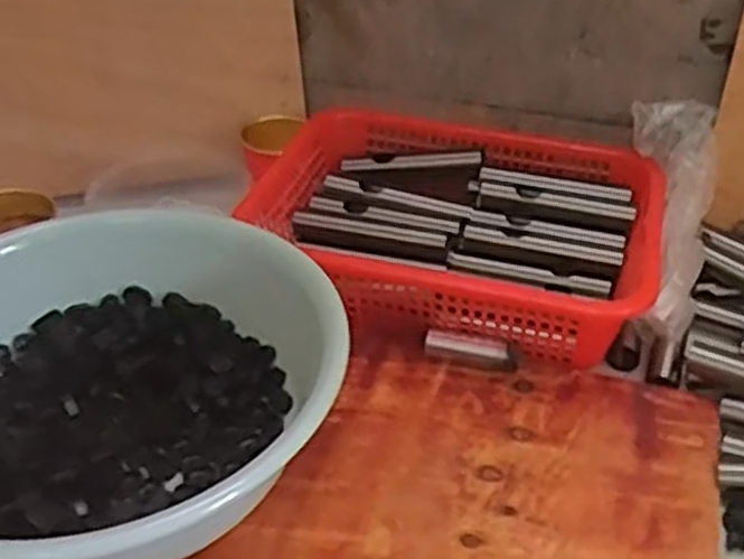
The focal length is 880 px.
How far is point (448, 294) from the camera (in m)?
0.75
